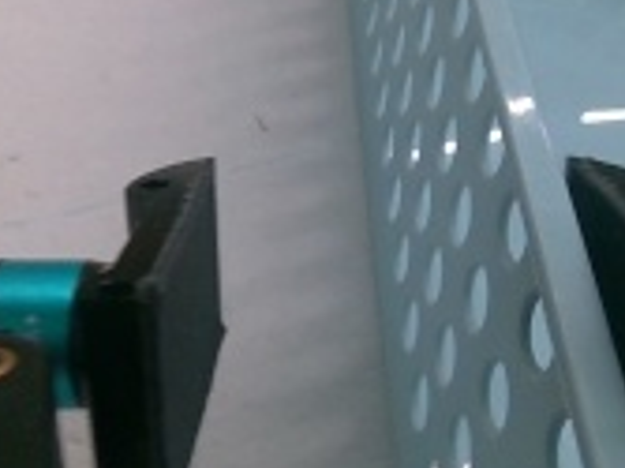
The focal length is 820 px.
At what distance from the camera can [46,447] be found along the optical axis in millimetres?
62

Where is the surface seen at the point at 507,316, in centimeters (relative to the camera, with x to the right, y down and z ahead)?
(2.2, 0.9, 9.1)

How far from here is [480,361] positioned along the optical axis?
9.9cm

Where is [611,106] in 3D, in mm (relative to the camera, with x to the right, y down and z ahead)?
(88, -38, 238)

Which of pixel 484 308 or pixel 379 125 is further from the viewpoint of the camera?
pixel 379 125

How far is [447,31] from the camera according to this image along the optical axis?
126 mm

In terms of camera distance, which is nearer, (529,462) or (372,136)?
(529,462)

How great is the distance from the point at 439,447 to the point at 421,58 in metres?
0.07

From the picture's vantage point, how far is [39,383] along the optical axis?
0.07 meters

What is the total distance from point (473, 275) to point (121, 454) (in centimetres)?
4.7

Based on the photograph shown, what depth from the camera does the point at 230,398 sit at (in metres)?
0.16

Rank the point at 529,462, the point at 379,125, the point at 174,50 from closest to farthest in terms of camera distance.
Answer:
the point at 529,462 < the point at 379,125 < the point at 174,50

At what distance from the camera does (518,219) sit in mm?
90

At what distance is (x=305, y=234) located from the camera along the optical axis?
0.19m

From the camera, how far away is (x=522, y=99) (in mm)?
93

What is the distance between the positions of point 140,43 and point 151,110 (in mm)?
26

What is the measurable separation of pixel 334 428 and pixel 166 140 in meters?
0.08

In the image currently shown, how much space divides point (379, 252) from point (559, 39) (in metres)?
0.12

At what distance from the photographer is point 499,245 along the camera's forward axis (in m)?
0.09

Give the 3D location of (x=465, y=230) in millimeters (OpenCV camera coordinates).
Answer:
(20, -1, 108)

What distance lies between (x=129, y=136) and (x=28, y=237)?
0.122 ft

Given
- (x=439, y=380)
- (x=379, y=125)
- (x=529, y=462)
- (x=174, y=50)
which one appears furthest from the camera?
(x=174, y=50)

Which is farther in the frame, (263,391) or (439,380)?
(263,391)
